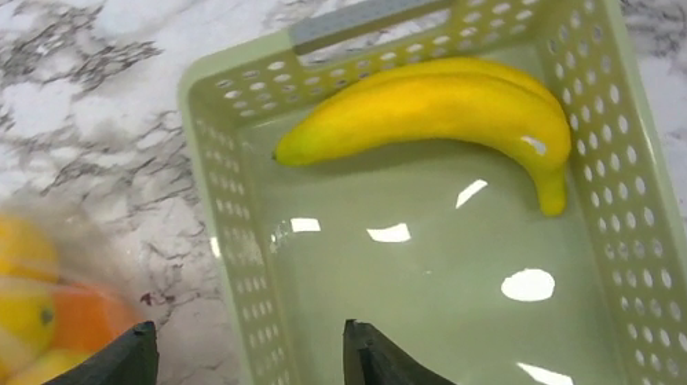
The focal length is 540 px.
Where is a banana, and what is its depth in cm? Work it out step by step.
Location: (479, 109)
Edges: (318, 107), (568, 155)
Size in the image = √((568 - 318)² + (155 - 107)²) = 255 px
Physical size ≈ 13.0 cm
Distance = focal length · physical size / size in the image = 540 · 13.0 / 255 = 27.5 cm
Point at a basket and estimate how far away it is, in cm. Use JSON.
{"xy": [567, 319], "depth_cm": 31.5}
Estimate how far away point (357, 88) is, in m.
0.289
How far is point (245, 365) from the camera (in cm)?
27.1
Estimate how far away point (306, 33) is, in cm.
26.5
